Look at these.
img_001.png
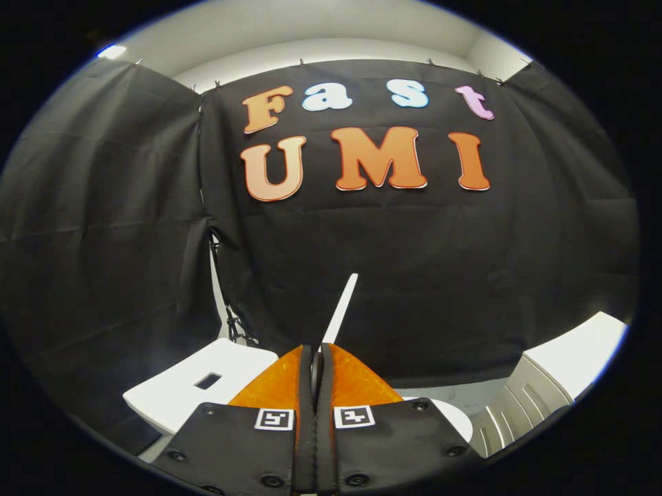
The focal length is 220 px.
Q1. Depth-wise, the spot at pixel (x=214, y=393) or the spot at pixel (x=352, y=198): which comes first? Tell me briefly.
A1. the spot at pixel (x=214, y=393)

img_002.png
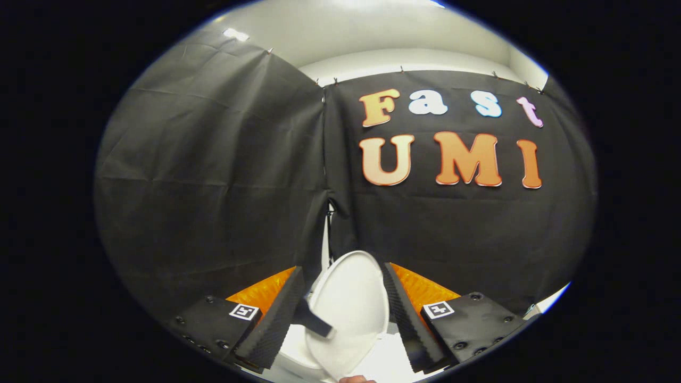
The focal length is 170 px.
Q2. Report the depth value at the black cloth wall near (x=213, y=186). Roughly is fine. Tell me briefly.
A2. Looks like 611 mm.

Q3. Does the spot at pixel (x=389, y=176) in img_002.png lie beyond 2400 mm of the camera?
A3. no

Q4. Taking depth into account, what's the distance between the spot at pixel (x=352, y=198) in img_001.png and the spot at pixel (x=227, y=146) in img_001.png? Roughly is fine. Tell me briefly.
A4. Roughly 864 mm in a straight line.

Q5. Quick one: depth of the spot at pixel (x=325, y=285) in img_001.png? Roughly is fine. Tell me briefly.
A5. That's 1105 mm.

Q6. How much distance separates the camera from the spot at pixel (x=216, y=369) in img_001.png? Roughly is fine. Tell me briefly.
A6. The depth is 446 mm.

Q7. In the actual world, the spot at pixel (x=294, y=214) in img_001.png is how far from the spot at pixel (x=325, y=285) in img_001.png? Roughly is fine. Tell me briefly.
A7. Somewhere around 438 mm.

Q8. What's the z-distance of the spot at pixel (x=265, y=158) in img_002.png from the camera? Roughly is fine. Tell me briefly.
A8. Estimated at 866 mm.

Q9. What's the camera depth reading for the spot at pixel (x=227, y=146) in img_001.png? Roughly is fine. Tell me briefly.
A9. Its depth is about 1114 mm.

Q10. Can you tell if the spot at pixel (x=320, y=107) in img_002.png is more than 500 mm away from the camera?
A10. yes

